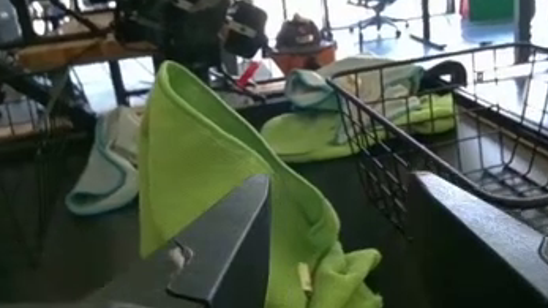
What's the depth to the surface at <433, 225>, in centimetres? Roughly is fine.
about 9 cm

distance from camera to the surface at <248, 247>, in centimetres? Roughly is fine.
about 8 cm

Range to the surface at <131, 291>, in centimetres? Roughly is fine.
about 6 cm

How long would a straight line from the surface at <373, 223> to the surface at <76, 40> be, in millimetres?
about 1602 mm

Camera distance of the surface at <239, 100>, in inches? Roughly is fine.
about 31 in

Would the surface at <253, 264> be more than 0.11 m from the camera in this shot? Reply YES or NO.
NO

